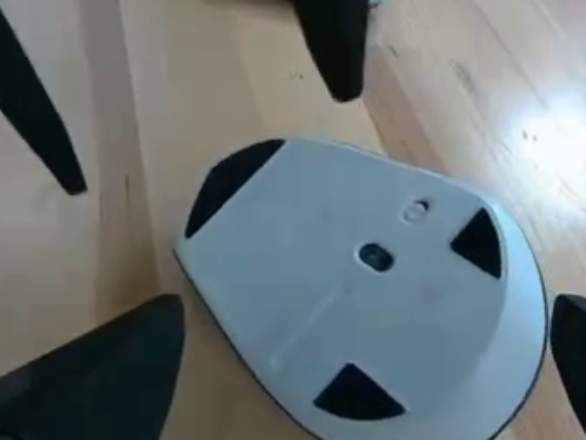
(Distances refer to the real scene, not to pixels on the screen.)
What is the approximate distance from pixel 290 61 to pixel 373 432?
0.174 meters

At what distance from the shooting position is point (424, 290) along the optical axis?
0.131 meters

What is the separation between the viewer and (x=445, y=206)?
0.141 m

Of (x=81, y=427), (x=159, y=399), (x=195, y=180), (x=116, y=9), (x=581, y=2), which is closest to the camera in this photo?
(x=81, y=427)

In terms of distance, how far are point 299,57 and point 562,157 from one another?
0.125m

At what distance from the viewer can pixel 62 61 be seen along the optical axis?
0.226 metres

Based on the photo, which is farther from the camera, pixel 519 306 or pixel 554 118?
pixel 554 118

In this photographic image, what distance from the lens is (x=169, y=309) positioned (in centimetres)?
10.0

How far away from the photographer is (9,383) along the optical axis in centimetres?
7.1

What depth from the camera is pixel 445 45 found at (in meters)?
0.277

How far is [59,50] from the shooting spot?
0.750 feet

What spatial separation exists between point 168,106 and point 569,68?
20.6cm

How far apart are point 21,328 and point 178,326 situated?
77 millimetres

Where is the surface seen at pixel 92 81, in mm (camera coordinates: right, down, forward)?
(-77, -53, 221)

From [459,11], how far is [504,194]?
0.417 ft

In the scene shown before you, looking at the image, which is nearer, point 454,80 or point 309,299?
point 309,299

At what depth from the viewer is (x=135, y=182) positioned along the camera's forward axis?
0.645 feet

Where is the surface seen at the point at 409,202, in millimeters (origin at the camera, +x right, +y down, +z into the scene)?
(31, -5, 145)

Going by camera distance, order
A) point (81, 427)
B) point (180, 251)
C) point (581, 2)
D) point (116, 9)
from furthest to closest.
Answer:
point (581, 2), point (116, 9), point (180, 251), point (81, 427)

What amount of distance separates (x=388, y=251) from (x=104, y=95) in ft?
0.443

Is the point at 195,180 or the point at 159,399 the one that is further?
the point at 195,180

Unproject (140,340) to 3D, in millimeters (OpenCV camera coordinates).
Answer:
(-23, 18, 87)

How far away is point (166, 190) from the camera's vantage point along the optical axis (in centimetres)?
19.7
